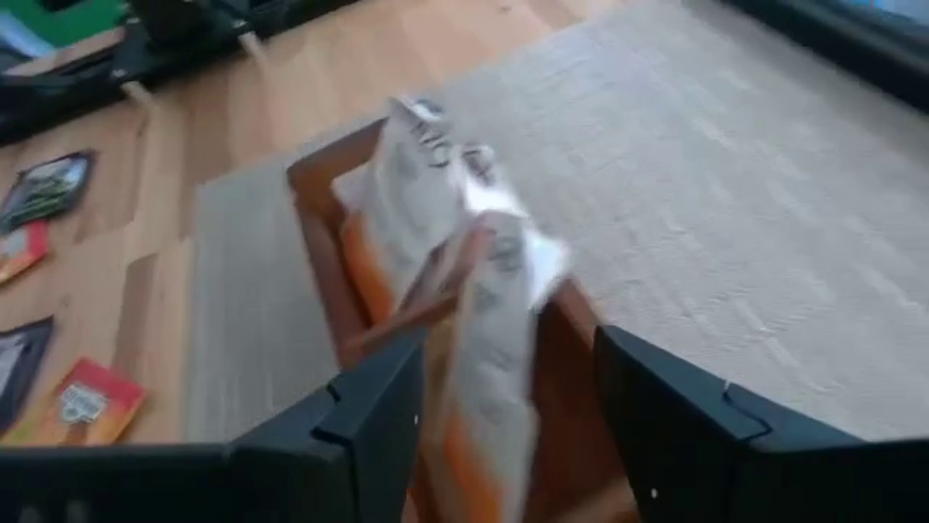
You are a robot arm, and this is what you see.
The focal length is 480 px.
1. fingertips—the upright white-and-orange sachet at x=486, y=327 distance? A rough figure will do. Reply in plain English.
Straight-line range from the fingertips to the upright white-and-orange sachet at x=486, y=327: 1 inch.
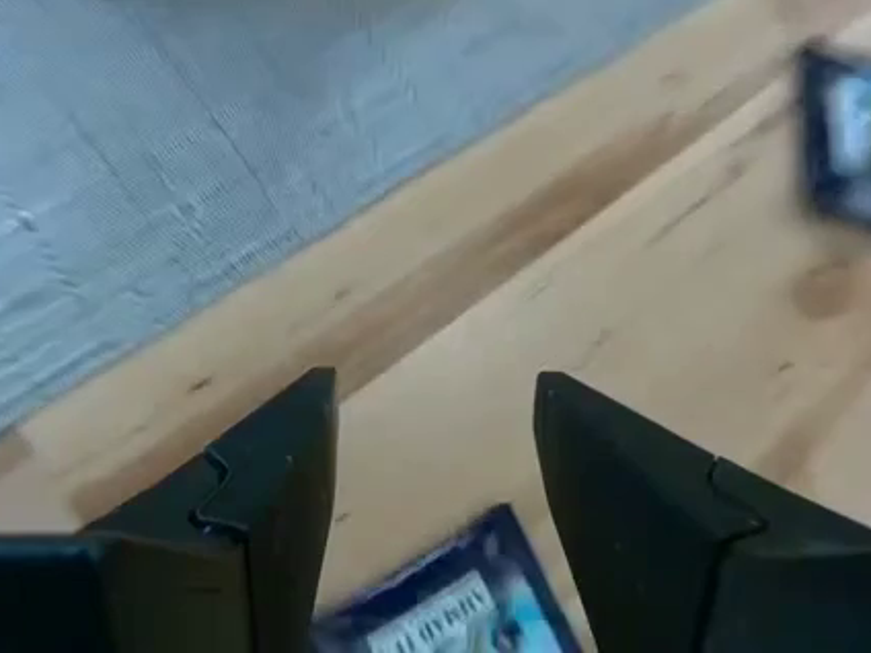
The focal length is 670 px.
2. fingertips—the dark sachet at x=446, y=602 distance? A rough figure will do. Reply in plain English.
Straight-line range from the fingertips to the dark sachet at x=446, y=602: 3 inches.
